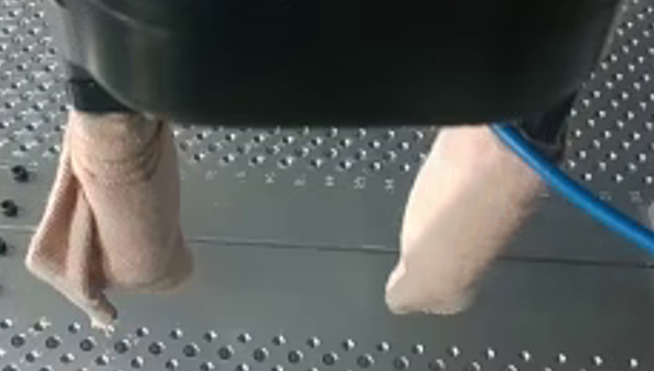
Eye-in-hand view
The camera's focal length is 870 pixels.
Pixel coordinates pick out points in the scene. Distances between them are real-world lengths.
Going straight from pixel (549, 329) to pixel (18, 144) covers 14 inches.
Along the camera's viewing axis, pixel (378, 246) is 22 inches out.
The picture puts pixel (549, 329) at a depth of 21 inches.
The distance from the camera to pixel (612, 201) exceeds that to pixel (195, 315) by 3 inches.
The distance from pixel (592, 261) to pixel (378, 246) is 5 inches.
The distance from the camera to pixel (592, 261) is 22 inches.
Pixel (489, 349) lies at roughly 20 inches from the camera.
